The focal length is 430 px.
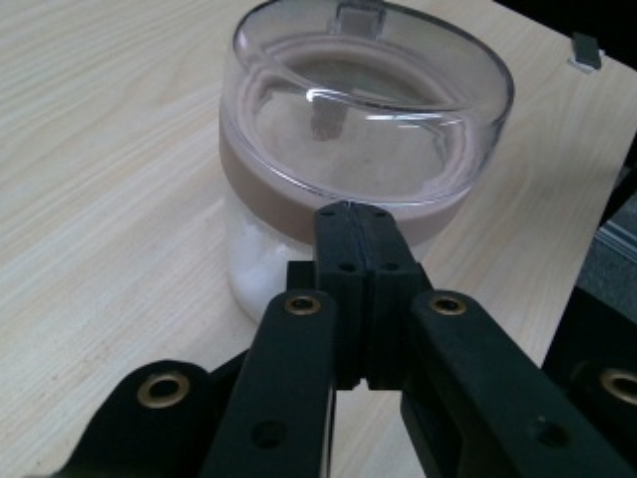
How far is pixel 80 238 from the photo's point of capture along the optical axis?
0.195 meters

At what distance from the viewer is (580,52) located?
1.156 feet

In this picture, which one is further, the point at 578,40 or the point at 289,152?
the point at 578,40

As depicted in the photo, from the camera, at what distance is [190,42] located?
0.941 feet

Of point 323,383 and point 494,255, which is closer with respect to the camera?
point 323,383

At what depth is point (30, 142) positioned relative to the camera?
22.2 cm

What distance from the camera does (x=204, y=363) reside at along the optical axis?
173 millimetres

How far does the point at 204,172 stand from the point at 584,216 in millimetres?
218

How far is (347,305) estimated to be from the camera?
86mm

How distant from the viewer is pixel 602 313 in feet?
1.075

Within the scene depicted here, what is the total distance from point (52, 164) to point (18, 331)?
89 millimetres

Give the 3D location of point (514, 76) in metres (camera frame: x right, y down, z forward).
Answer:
(0.147, -0.122, 0.322)

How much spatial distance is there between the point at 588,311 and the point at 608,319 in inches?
0.63

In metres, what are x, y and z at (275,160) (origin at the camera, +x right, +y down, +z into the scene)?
(-0.012, -0.023, 0.126)

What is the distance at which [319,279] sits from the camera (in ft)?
0.283

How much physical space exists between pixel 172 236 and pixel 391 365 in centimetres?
14.6

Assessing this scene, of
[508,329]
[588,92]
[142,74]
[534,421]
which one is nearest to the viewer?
[534,421]
